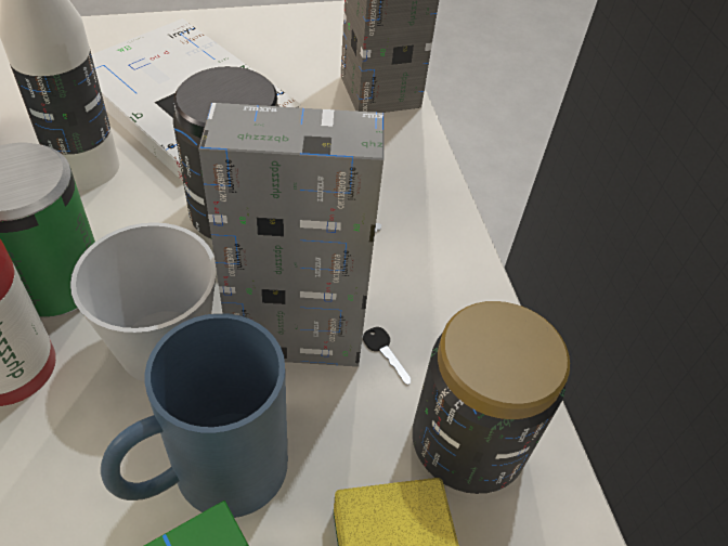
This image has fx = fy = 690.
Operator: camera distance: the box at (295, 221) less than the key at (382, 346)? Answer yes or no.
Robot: yes
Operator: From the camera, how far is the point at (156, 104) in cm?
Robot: 63.7
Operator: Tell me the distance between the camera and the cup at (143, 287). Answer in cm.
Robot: 48.5
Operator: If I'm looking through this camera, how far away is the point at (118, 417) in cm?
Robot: 45.2
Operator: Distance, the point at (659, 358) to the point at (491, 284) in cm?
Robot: 42.1
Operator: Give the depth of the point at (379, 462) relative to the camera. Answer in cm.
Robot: 44.7
